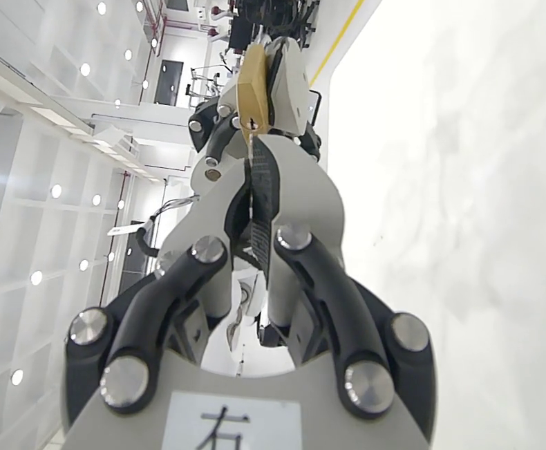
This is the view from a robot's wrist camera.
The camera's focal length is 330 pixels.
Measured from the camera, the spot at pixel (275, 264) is 4 inches away.
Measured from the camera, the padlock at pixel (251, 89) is 6 inches away.
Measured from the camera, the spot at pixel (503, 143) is 10 inches away.
